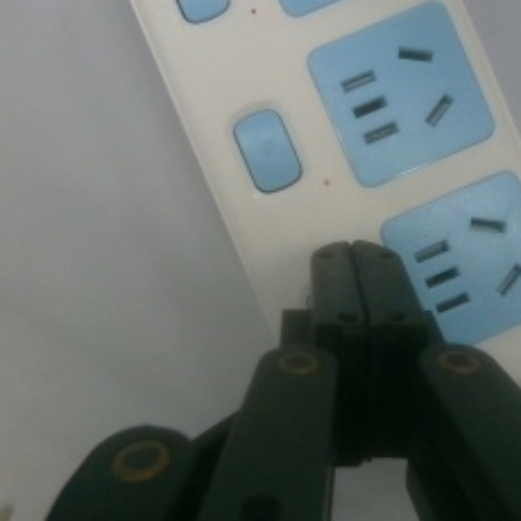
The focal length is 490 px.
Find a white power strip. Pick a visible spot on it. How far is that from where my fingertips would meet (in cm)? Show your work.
Where the fingertips would meet: at (346, 277), depth: about 11.2 cm
White power strip: at (327, 71), depth: about 11.1 cm
Forward = object depth - fingertip depth = 11.1 - 11.2 = -0.1 cm
Right of the fingertips: about -0.4 cm
Down from the fingertips: about -4.7 cm
Distance = sqrt(forward^2 + right^2 + down^2) = sqrt((-0.1)^2 + (-0.4)^2 + (-4.7)^2) = 4.7 cm
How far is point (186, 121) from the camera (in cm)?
11.1
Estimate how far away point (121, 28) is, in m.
0.14
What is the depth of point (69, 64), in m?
0.14
